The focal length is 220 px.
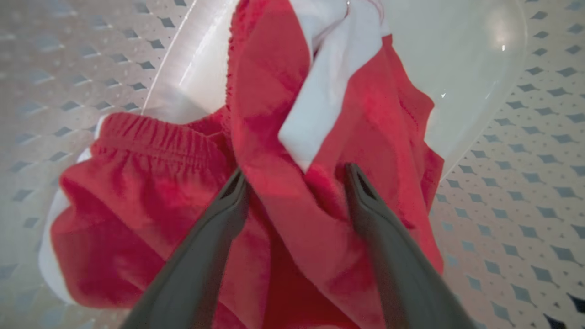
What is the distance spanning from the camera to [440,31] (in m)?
0.136

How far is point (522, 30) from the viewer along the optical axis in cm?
12.9

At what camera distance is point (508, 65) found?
5.54 inches

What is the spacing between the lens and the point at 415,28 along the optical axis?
13.4cm

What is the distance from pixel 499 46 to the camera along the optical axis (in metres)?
0.138

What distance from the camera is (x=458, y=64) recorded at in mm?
144

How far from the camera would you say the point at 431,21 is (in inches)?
5.25

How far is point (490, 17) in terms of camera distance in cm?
13.2

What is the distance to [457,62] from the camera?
14.4 cm
